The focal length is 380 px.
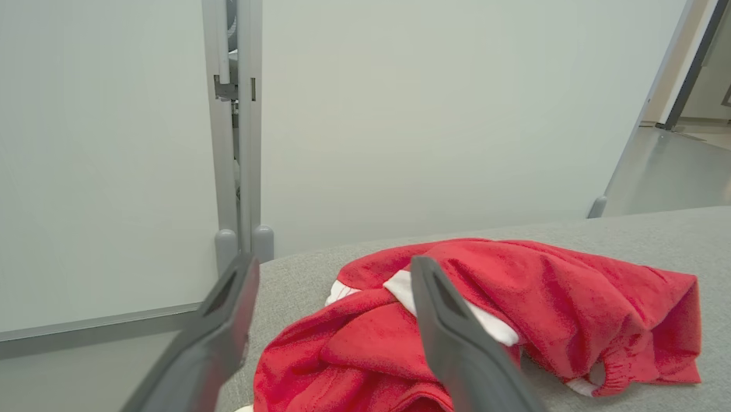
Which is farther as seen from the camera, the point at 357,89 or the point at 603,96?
the point at 603,96

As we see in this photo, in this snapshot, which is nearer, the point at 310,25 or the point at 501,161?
the point at 310,25

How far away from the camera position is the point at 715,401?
26.5 cm

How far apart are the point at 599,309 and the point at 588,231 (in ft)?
1.10

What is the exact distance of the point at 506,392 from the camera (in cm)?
6.7

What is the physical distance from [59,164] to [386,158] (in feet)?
1.72

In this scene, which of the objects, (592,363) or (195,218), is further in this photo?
(195,218)

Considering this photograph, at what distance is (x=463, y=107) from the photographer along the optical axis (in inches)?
29.26

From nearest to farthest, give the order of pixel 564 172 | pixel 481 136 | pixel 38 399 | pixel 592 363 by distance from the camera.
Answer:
1. pixel 592 363
2. pixel 38 399
3. pixel 481 136
4. pixel 564 172

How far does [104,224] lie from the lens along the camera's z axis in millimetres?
553

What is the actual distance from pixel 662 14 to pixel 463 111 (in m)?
0.49

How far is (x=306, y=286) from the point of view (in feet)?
1.15

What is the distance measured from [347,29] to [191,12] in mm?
225

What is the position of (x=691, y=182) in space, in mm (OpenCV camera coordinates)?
(1737, -121, 2188)

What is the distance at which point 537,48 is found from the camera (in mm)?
758

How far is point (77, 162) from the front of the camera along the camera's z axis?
504 millimetres

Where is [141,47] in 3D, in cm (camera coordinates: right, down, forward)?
(-29.8, -21.4, 48.9)

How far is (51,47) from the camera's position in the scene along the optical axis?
442mm

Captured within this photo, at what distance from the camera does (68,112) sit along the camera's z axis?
0.48 metres

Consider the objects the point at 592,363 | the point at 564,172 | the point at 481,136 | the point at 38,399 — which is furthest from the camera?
the point at 564,172

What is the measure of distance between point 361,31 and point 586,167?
671mm

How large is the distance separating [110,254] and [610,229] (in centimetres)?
74.1

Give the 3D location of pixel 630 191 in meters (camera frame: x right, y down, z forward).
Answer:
(1.223, -0.061, 1.891)
